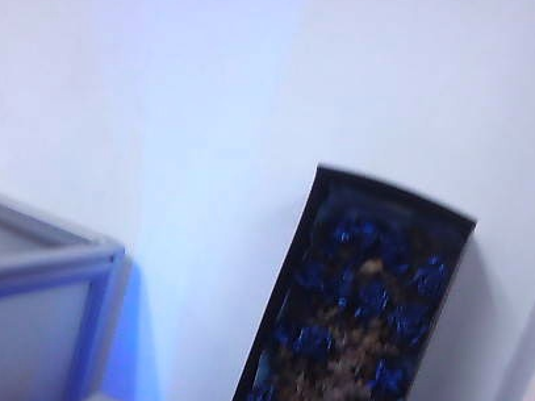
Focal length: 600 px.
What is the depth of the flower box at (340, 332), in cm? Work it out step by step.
True span ≈ 21.1 cm
Endpoints: (268, 305), (419, 363)
Span in pixels = √((419 − 268)² + (363 − 305)²) = 162 px
Distance = focal length × true span / span in pixels = 600 × 21.1 / 162 = 78.1 cm
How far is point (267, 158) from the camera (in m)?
0.888
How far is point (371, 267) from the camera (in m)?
0.802
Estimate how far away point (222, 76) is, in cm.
88.9
